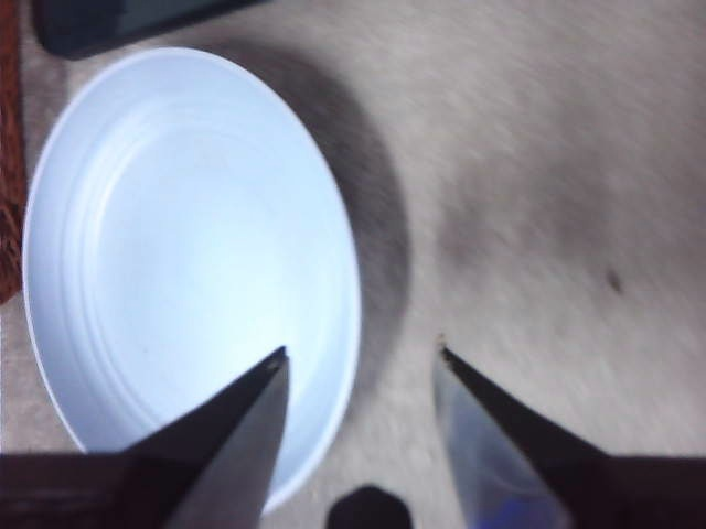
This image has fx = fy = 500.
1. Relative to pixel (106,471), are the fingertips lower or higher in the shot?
higher
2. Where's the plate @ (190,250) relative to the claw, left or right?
left
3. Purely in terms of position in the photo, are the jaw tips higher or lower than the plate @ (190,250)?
lower
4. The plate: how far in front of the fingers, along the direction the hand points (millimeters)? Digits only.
120
